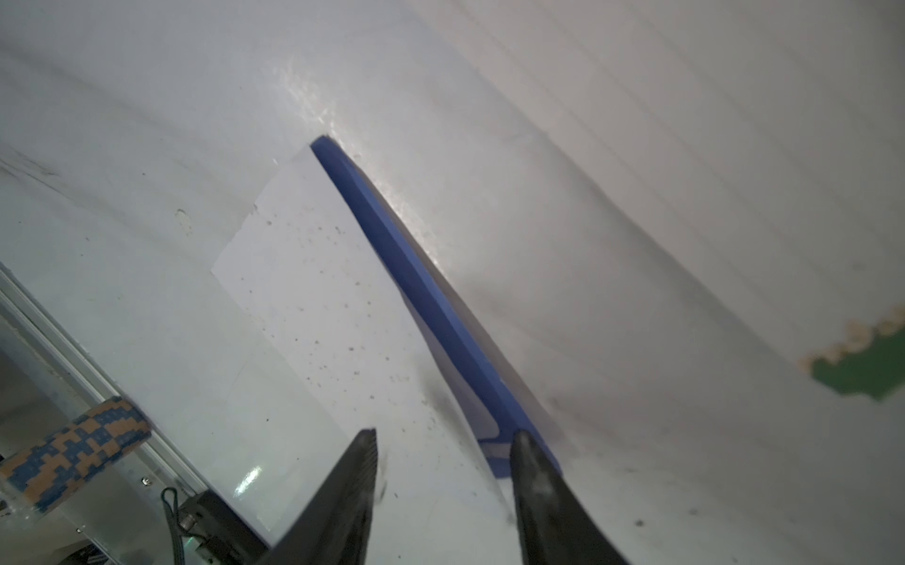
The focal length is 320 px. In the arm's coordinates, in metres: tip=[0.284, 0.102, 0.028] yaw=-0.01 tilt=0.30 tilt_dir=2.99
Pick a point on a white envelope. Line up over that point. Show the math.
White envelope: at (303, 273)
Going straight down, the gripper lands at: (461, 398)
Gap right in the image: about -0.062 m
Gap up in the image: about 0.035 m
Image right, in the arm's axes = (cos(yaw), sin(yaw)) = (cos(-0.01), sin(-0.01)) = (1.000, -0.010)
Image up, in the arm's axes = (-sin(yaw), cos(yaw)) = (0.010, 1.000)
Move = gap right * image right + gap up * image up = -0.062 * (1.000, -0.010) + 0.035 * (0.010, 1.000) = (-0.062, 0.036) m
Target = tip + move = (0.284, 0.102) + (-0.062, 0.036) = (0.222, 0.138) m
Distance to move = sqrt((-0.062)^2 + 0.036^2) = 0.072 m
Already lined up (within 0.02 m)? 0.072 >= 0.02, so no
